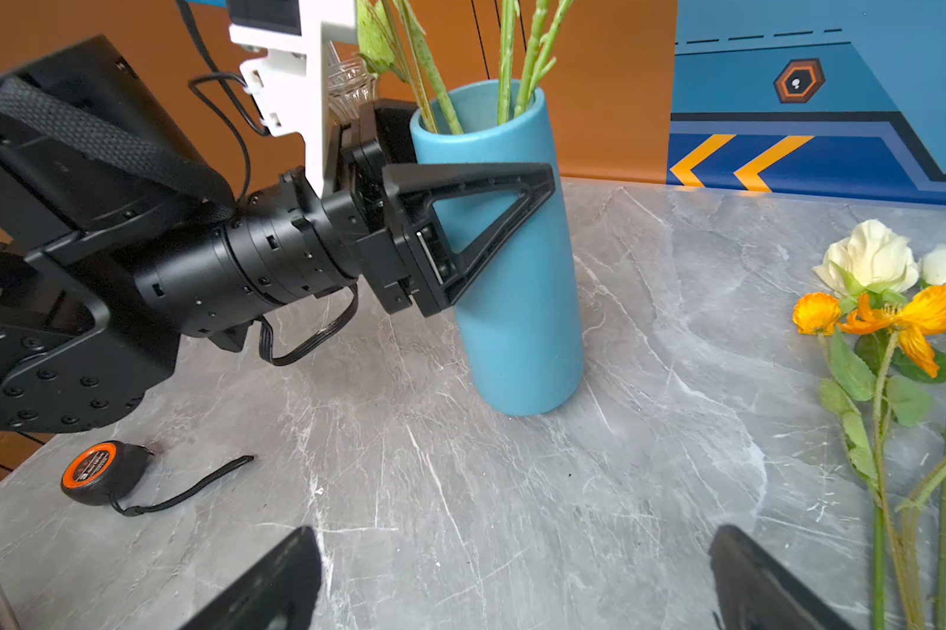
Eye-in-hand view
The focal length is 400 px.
Prompt: Is the blue vase near 518,310's center x pixel coordinate less than the orange flower near 941,307's?
Response: Yes.

Prompt: Turn this picture upside down. Is the orange flower near 941,307 then on the right or left of the blue vase near 518,310?
Response: Left.

